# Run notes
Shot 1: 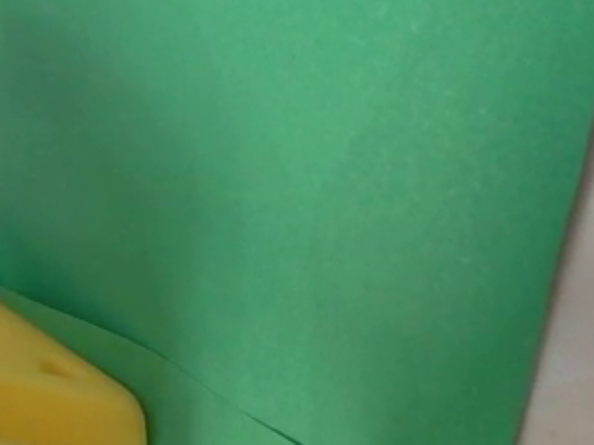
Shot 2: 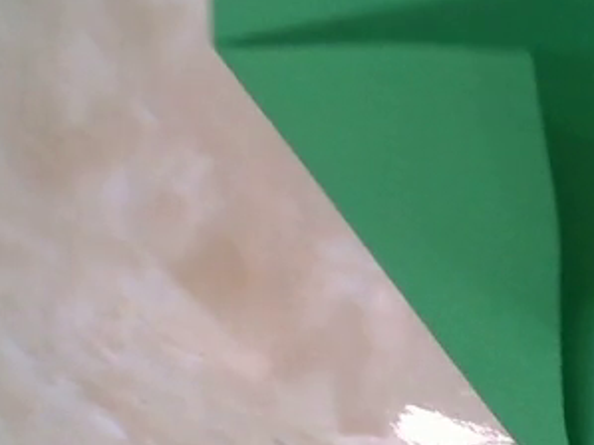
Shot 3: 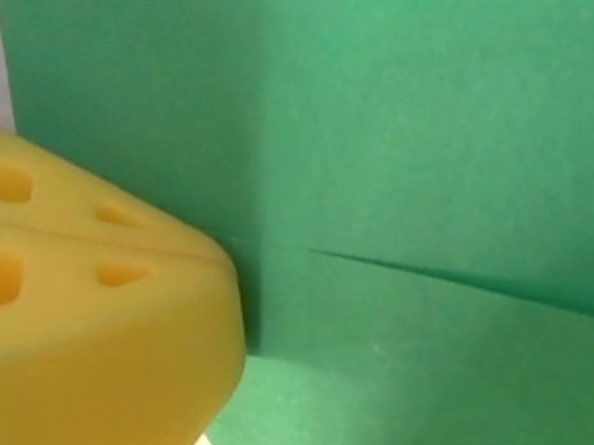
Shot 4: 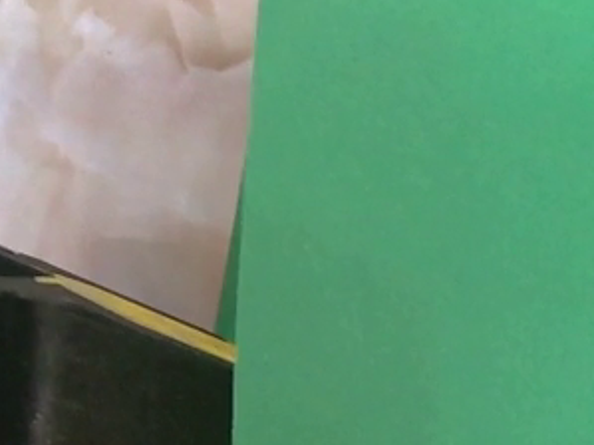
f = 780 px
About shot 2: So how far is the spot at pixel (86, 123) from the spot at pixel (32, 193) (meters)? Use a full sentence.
Measured point to point, the spot at pixel (86, 123) and the spot at pixel (32, 193) are 0.034 m apart.
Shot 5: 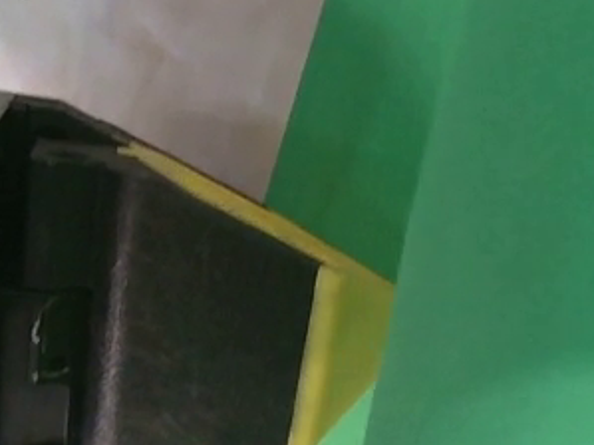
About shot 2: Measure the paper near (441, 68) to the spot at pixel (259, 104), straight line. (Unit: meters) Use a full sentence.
The actual distance between the paper near (441, 68) and the spot at pixel (259, 104) is close to 0.045 m.
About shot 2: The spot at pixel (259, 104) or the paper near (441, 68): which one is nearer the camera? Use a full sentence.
Of the spot at pixel (259, 104) and the paper near (441, 68), nearest the camera position is the paper near (441, 68).
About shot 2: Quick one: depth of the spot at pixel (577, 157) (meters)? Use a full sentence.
Along the camera's viewing axis, the spot at pixel (577, 157) is 0.130 m out.
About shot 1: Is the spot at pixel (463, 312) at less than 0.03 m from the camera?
No.
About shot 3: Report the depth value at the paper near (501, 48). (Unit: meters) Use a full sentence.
Measured from the camera, the paper near (501, 48) is 0.064 m away.
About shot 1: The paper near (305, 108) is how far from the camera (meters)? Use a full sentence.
The range from the camera to the paper near (305, 108) is 0.087 m.
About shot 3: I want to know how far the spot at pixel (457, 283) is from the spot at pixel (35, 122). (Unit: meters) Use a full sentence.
The real-world distance between the spot at pixel (457, 283) and the spot at pixel (35, 122) is approximately 0.063 m.
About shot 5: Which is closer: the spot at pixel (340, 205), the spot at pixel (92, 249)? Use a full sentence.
Of the spot at pixel (340, 205) and the spot at pixel (92, 249), the one in front from the camera's view is the spot at pixel (92, 249).
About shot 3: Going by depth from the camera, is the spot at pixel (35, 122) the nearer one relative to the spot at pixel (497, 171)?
No.
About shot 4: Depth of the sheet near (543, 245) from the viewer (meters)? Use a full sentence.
The depth of the sheet near (543, 245) is 0.112 m.
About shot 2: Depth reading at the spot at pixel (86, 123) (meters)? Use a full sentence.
The spot at pixel (86, 123) sits 0.212 m from the camera.
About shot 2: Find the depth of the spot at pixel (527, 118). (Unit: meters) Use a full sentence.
The photo places the spot at pixel (527, 118) at a depth of 0.135 m.
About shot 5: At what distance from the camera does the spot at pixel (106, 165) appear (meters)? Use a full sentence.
Seen from the camera, the spot at pixel (106, 165) lies at a depth of 0.116 m.
